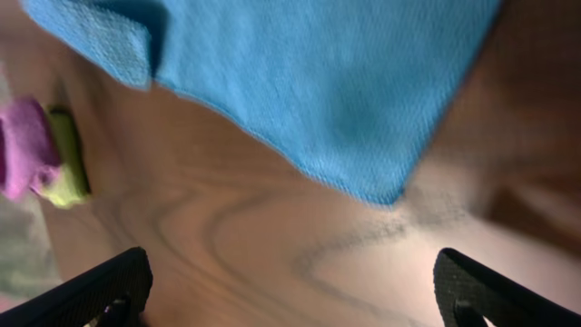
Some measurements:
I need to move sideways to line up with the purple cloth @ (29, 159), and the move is 34.3cm to the left.
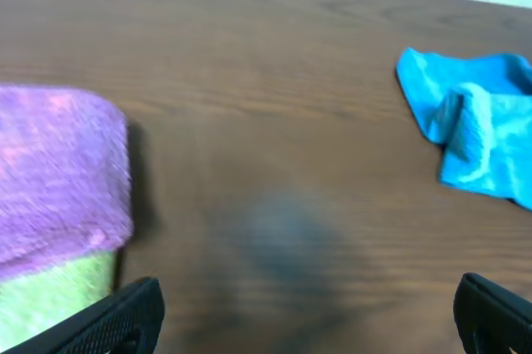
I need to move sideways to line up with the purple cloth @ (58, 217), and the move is 11.8cm to the left.
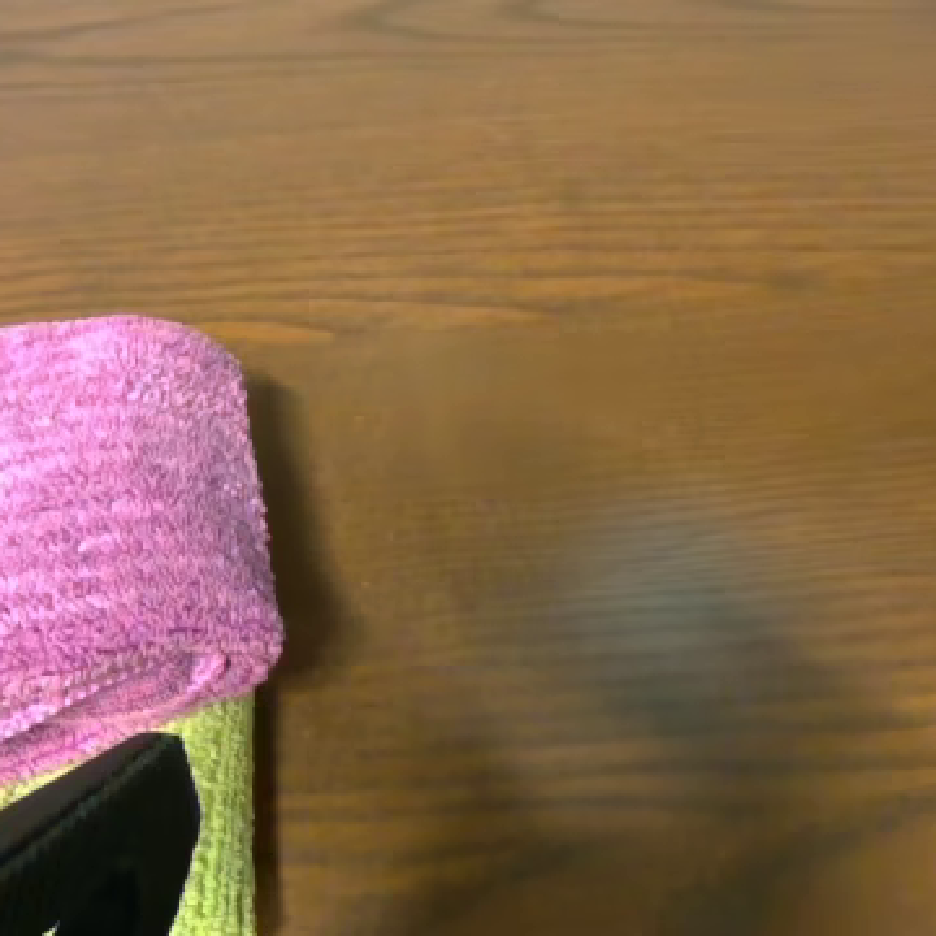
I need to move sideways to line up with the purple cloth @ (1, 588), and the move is 11.0cm to the left.
